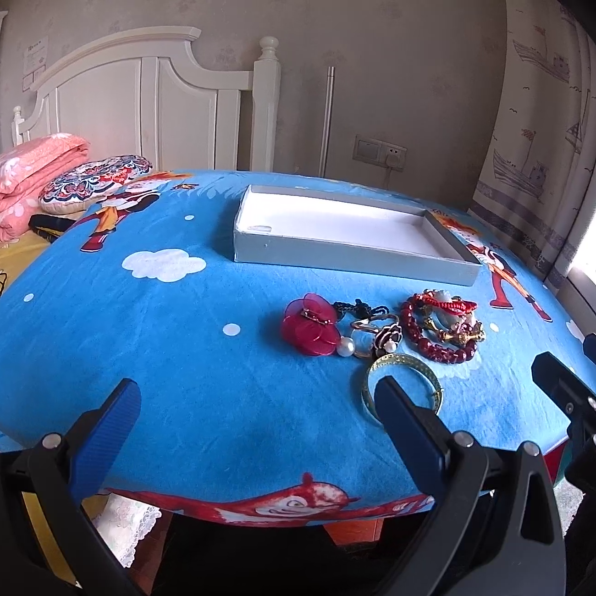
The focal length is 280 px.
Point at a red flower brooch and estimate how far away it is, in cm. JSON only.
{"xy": [308, 328], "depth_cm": 18.4}
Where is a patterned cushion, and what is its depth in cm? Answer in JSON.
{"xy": [87, 183], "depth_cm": 61.1}
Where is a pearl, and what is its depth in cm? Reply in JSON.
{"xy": [346, 346], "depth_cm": 18.8}
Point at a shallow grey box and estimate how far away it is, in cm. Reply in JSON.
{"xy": [410, 243], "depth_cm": 34.2}
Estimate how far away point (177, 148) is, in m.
0.902
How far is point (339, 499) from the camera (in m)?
0.117
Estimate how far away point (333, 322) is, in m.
0.195
